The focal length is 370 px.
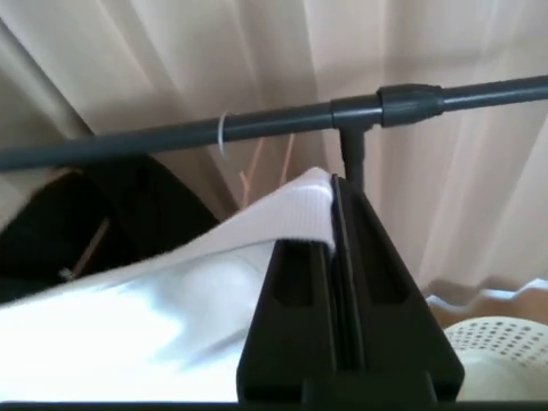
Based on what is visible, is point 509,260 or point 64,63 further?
point 509,260

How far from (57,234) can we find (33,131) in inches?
9.06

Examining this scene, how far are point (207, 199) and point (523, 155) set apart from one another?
655 mm

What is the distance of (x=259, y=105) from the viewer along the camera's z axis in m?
0.628

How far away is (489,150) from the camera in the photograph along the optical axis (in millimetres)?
711

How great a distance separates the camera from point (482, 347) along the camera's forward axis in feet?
3.719

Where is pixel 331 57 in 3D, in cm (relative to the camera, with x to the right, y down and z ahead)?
(8.7, -22.1, 54.7)

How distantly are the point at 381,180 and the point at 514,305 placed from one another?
2.968 ft

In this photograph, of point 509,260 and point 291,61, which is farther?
point 509,260

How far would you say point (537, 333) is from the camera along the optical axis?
0.977 metres

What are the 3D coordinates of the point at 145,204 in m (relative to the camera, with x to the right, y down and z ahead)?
(-0.208, -0.001, 0.617)

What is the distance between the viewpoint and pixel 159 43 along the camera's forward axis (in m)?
0.540

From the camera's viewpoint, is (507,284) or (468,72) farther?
(507,284)

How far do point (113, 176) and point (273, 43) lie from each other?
1.012 ft

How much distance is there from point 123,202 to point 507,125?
68.3cm

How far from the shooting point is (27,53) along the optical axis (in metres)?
0.570

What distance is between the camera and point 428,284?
1206 millimetres

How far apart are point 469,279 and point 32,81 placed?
49.48 inches

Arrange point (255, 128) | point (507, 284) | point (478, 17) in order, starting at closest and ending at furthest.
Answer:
point (255, 128) → point (478, 17) → point (507, 284)

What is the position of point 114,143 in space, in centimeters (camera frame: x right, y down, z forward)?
(-13.1, -5.2, 31.4)

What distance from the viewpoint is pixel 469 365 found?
3.835ft

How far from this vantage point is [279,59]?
55.6 cm

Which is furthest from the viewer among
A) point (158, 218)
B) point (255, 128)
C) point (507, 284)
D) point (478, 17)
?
point (507, 284)
